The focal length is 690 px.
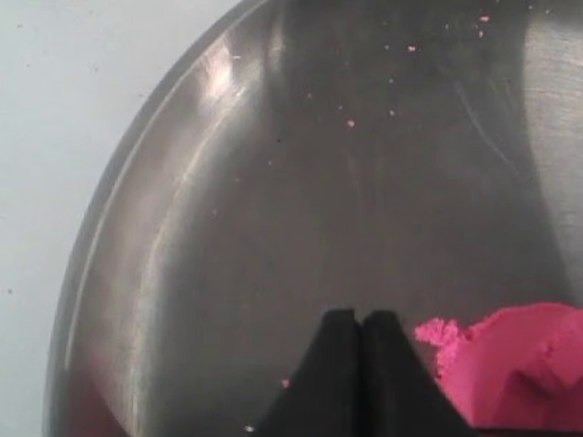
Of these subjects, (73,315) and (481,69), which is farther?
(481,69)

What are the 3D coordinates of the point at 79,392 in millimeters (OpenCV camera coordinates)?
(-42, 34, 144)

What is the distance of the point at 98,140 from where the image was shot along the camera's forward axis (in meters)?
0.17

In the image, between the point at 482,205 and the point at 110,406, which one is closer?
the point at 110,406

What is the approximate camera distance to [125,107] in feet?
0.57

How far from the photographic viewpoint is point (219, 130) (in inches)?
6.74

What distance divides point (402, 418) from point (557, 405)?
0.07 metres

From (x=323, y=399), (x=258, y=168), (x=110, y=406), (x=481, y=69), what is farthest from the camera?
(x=481, y=69)

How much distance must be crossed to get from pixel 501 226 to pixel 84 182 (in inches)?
4.16

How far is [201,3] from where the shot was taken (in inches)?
7.30

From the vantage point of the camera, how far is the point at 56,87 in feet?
0.57

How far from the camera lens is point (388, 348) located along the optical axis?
100 mm

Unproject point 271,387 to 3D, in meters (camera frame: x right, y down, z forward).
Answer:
(-0.004, 0.037, 0.155)

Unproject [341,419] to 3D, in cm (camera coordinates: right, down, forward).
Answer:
(0.6, 2.4, 8.4)

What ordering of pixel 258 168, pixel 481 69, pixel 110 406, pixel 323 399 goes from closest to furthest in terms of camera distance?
pixel 323 399 < pixel 110 406 < pixel 258 168 < pixel 481 69

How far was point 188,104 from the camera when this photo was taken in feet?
0.56

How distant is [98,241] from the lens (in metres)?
0.16

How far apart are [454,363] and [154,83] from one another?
10.1cm

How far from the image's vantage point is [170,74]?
0.17m

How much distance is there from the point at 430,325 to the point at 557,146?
6.9 centimetres

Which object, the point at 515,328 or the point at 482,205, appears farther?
the point at 482,205

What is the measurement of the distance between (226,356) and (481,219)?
0.248ft
